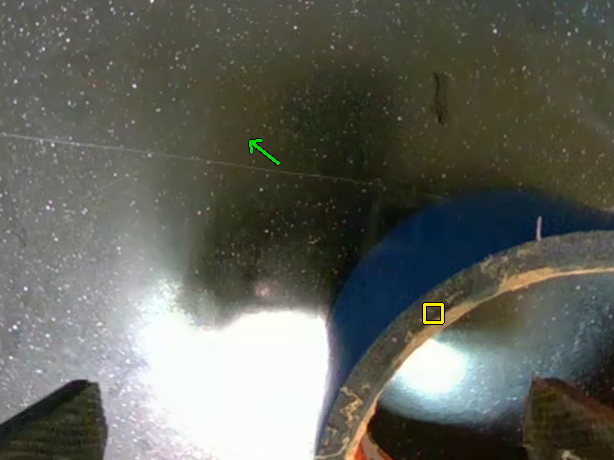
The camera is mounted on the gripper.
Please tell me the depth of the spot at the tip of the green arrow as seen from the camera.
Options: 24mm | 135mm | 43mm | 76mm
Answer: 135mm
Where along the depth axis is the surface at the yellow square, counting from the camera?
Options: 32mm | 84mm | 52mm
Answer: 84mm
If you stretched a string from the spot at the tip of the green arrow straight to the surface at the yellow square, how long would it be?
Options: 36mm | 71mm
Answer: 71mm
